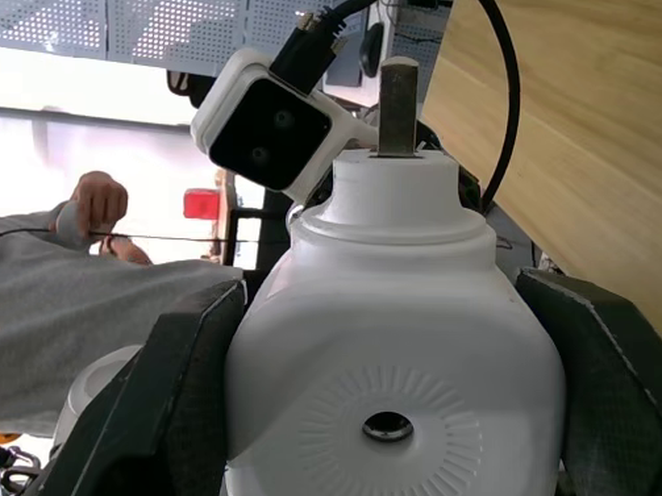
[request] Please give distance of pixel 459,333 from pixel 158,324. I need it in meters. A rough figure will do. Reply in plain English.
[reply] The 3D distance between pixel 459,333 and pixel 158,324 comes to 0.05 m.
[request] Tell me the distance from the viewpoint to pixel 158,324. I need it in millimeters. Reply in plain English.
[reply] The depth of pixel 158,324 is 79 mm.
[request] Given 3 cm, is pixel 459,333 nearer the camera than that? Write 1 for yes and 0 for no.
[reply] 0
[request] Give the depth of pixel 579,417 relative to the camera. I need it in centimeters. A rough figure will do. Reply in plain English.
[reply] The range from the camera to pixel 579,417 is 8 cm.
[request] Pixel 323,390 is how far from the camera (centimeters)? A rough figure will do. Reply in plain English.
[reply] The z-distance from the camera to pixel 323,390 is 8 cm.
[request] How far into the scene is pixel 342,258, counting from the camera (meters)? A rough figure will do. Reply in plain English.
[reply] From the viewpoint of this photo, pixel 342,258 is 0.08 m away.
